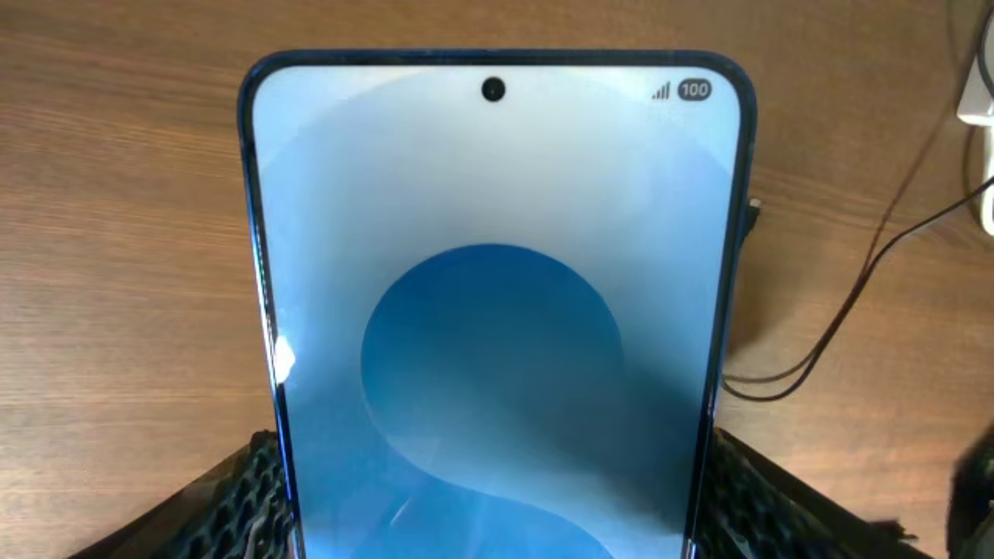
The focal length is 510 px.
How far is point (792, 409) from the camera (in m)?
0.47
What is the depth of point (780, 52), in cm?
37.9
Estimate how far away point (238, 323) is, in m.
0.32
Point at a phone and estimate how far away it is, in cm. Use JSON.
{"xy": [499, 188], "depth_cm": 7.6}
